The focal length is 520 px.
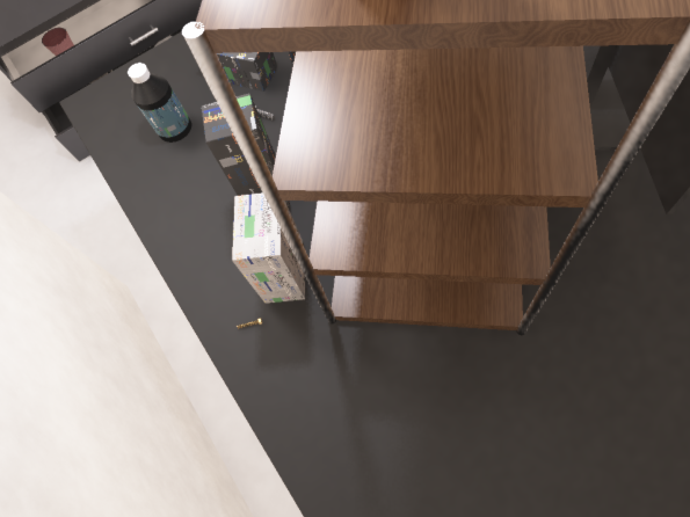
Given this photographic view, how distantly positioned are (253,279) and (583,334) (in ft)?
1.519

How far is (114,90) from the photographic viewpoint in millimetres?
1038

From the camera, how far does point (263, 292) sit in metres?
0.762

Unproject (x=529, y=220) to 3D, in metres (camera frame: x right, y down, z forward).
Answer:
(0.212, -0.043, 0.597)

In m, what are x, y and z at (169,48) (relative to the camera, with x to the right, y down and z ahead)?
(-0.356, -0.428, 1.070)

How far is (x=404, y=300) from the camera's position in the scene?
75.6cm

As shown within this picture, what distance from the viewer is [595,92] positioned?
2.729 ft

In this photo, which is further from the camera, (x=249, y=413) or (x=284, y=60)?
(x=284, y=60)

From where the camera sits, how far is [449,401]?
70.4 cm

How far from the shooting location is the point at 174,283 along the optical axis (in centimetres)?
83.7

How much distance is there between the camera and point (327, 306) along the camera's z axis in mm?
711

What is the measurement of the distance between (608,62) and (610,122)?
0.109 metres

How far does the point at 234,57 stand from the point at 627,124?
0.674m

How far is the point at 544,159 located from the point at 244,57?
660 millimetres

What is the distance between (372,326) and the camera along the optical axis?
764 millimetres

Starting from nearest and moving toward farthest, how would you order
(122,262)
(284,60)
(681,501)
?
(681,501) < (284,60) < (122,262)

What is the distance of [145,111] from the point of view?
891 mm

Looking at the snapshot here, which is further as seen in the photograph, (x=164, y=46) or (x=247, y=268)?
(x=164, y=46)

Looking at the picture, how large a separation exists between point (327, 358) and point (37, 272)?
0.648 metres

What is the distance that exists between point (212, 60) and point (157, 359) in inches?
47.98

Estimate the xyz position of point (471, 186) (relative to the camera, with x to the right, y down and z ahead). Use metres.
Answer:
(0.105, -0.060, 0.431)

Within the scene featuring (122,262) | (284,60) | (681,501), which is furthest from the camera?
(122,262)
